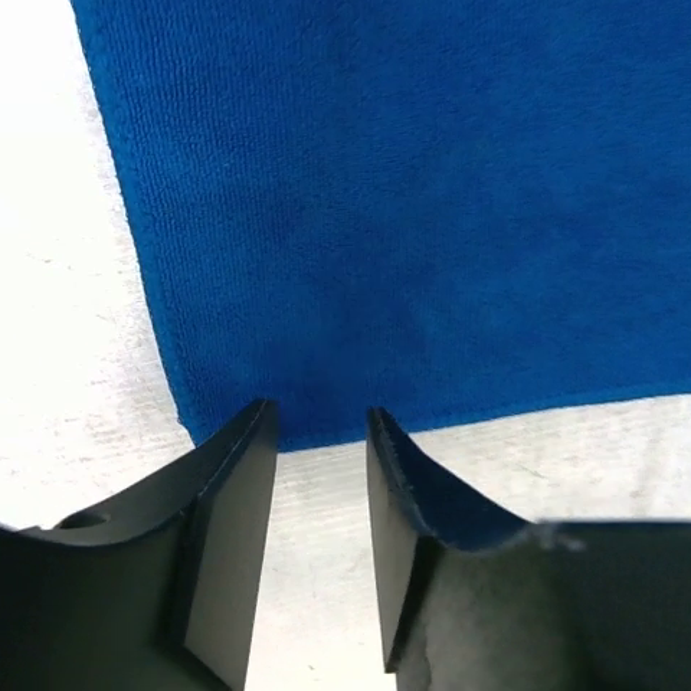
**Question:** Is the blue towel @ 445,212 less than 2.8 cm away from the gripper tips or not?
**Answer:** No

